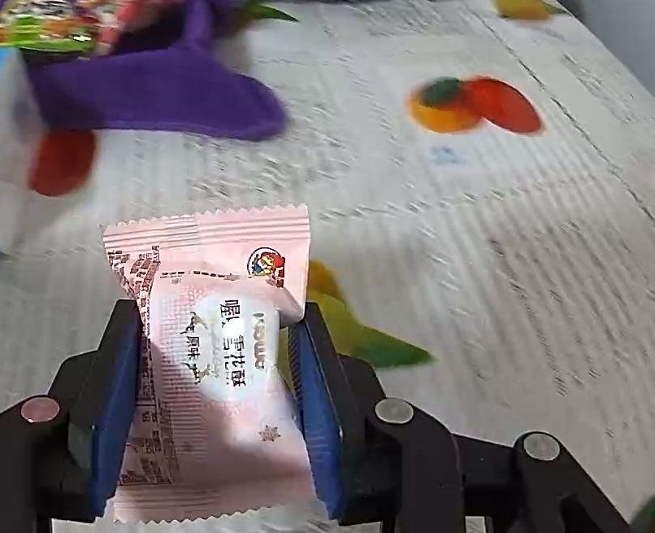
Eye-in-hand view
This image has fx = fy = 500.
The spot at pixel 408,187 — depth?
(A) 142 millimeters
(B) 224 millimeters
B
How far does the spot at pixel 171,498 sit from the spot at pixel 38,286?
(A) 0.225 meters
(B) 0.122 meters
B
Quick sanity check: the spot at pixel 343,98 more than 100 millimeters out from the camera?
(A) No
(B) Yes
B
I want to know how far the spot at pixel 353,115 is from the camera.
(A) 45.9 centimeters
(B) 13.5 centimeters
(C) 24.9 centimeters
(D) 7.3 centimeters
C
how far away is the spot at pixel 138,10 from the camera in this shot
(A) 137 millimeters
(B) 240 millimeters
B
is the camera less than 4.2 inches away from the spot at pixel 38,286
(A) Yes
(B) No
B
